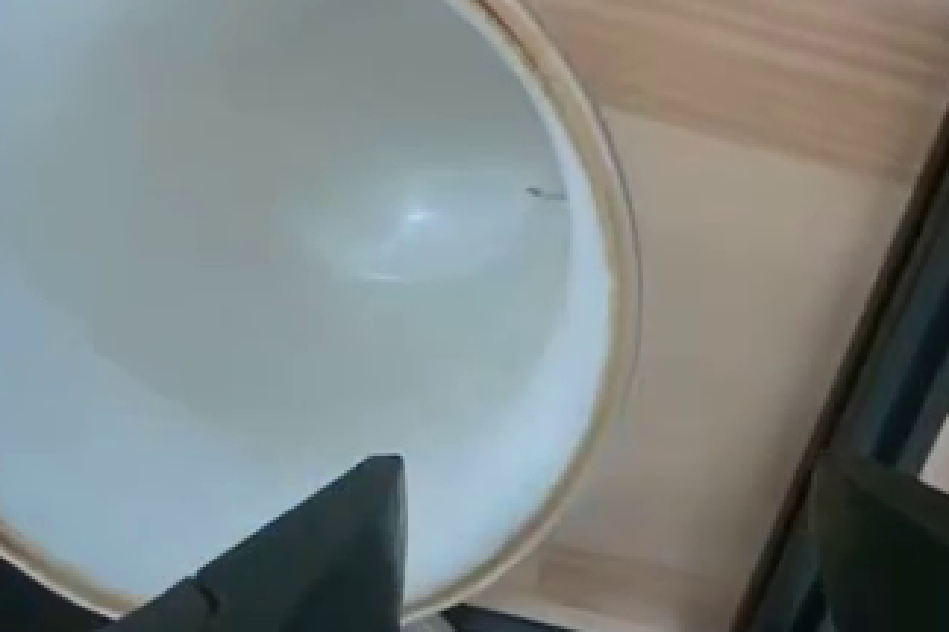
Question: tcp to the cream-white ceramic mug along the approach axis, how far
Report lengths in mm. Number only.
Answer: 100

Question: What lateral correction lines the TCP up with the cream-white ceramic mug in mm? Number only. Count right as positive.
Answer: -44

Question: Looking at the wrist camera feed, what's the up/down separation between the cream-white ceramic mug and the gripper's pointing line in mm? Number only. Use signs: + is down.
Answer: -11

